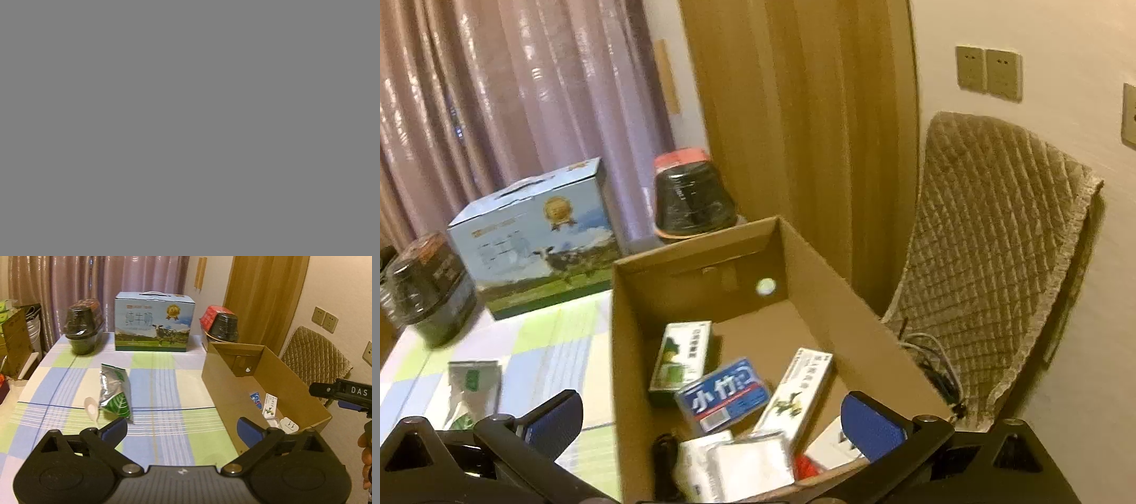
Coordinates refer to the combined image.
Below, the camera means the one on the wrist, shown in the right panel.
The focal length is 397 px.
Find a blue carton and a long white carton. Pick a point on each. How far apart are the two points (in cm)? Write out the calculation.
Blue carton: at (720, 399), depth ≈ 37.6 cm
Long white carton: at (795, 399), depth ≈ 37.3 cm
Gap in the image plane ≈ 7.3 cm
Depth gap = 37.6 - 37.3 = 0.3 cm
Total distance = √(gap in the image plane² + depth gap²) = √(7.3² + 0.3²) = 7.3 cm
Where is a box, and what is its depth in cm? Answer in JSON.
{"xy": [823, 277], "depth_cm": 38.7}
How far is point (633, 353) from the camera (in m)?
0.412
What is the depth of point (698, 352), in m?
0.449
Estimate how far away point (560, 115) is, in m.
1.323
